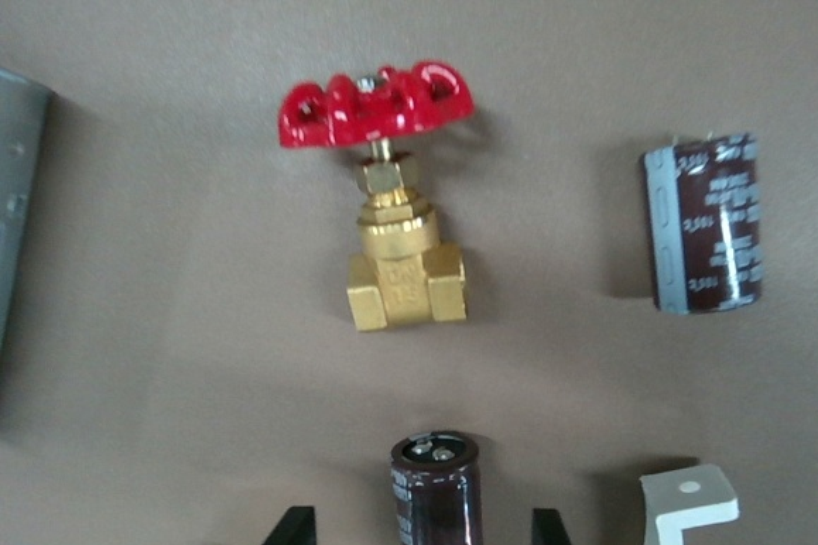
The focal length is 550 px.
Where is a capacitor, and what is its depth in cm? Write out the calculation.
Location: (440, 531)
Endpoints: (398, 534), (482, 528)
Size in the image = sqrt((482 - 398)^2 + (534 - 528)^2) = 84 px
Actual size: about 2.8 cm
Depth = focal length * actual size / size in the image = 550 * 2.8 / 84 = 18.3 cm
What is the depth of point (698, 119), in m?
0.165
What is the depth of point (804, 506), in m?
0.194
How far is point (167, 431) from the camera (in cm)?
20.3
